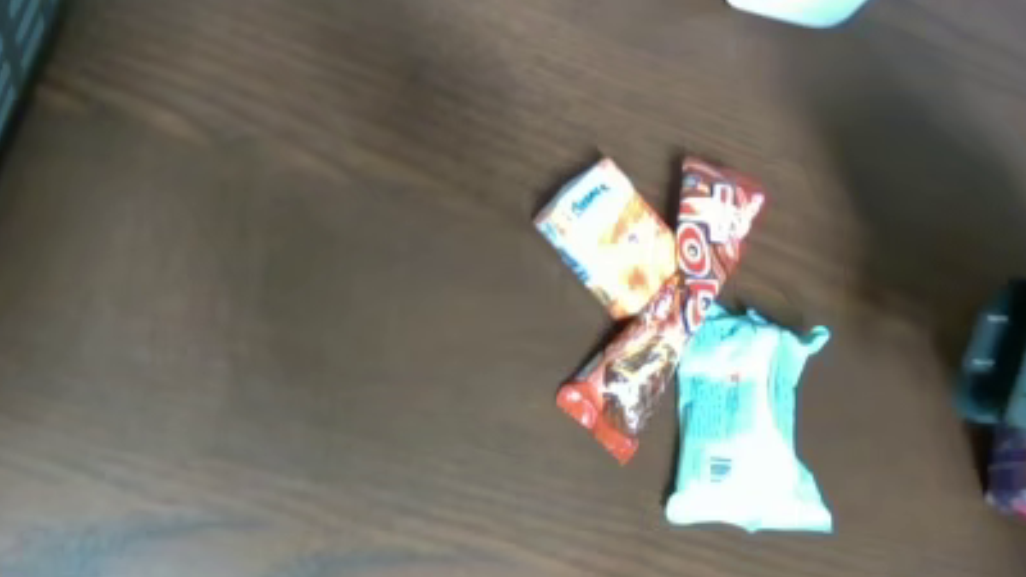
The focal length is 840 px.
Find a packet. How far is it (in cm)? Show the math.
Location: (745, 485)
Edges: (746, 529), (762, 319)
Span in pixels = √((762 − 746)² + (529 − 319)²) = 211 px
True span ≈ 11.2 cm
Distance = focal length × true span ÷ span in pixels = 840 × 11.2 ÷ 211 = 44.6 cm
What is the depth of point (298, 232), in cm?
43.2
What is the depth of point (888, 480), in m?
0.489
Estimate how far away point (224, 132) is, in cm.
43.2
